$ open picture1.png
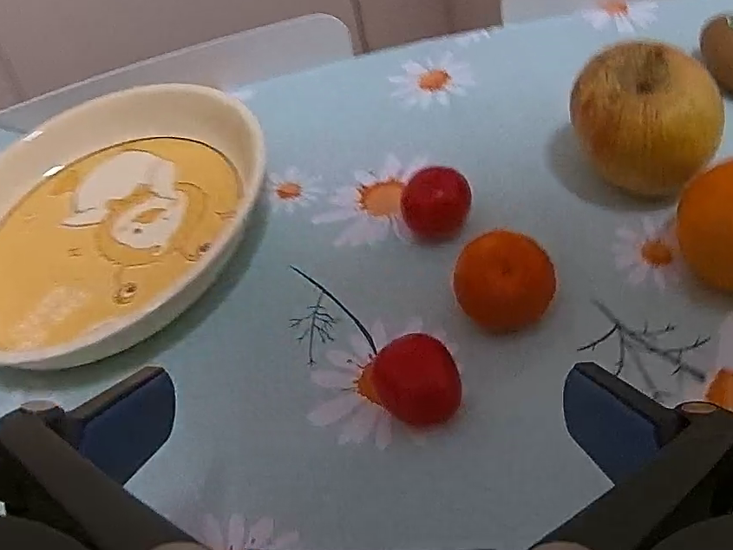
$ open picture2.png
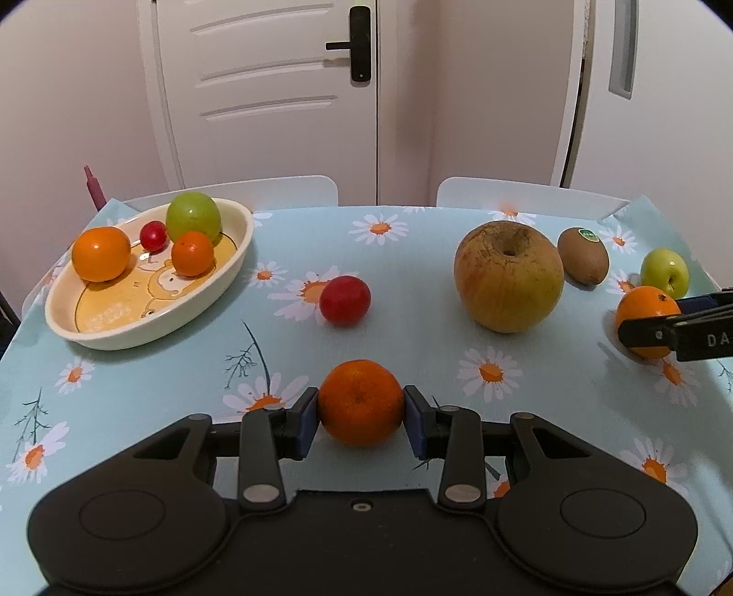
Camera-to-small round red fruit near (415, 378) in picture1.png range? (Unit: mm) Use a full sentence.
The small round red fruit near (415, 378) in picture1.png has a depth from the camera of 215 mm.
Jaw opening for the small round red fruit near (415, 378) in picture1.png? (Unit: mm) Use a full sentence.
To fit around the small round red fruit near (415, 378) in picture1.png, the fingers should spread 35 mm.
